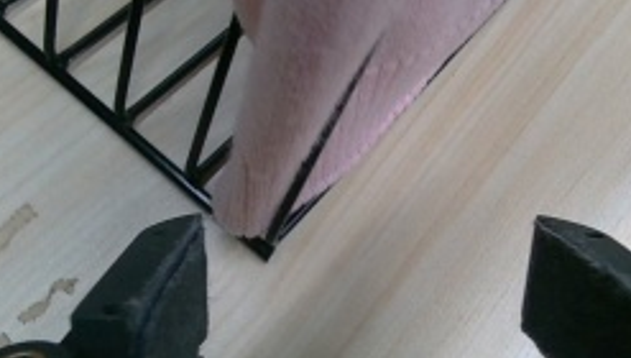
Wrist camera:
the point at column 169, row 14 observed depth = 8.1 in
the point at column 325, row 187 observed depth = 7.1 in
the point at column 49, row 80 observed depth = 7.5 in
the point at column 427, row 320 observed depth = 6.6 in
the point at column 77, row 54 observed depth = 7.6 in
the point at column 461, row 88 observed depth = 8.0 in
